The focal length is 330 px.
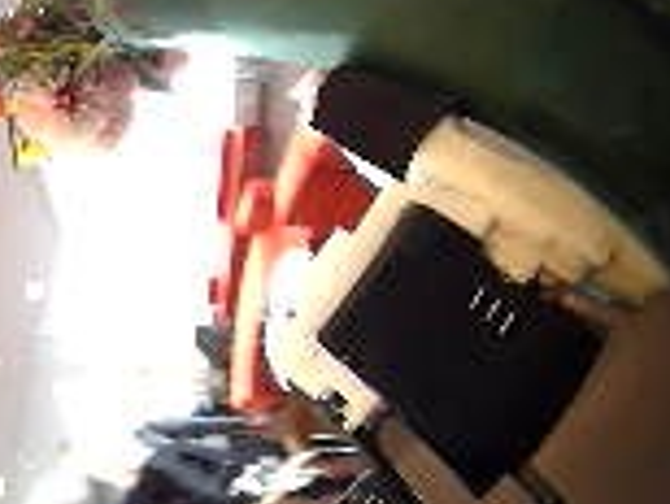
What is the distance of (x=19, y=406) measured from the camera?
77.90 inches

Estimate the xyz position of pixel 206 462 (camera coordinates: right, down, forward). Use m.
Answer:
(-0.131, 0.245, 0.313)

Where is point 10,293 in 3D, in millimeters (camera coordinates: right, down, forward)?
(-3083, 265, 2136)

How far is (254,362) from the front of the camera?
267.6 centimetres

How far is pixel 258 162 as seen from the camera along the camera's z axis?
4.592 meters

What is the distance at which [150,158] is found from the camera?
442.0cm

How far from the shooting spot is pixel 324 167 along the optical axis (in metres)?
1.665

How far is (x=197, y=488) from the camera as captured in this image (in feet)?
0.834

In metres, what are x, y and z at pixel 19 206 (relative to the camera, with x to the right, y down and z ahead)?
(-3.215, -0.704, 2.452)

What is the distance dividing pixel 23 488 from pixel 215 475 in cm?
384.2

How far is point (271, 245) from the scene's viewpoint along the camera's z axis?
262.4 centimetres

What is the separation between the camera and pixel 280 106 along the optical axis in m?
4.638

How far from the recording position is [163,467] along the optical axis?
26.4 centimetres

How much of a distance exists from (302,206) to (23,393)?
132.16 inches
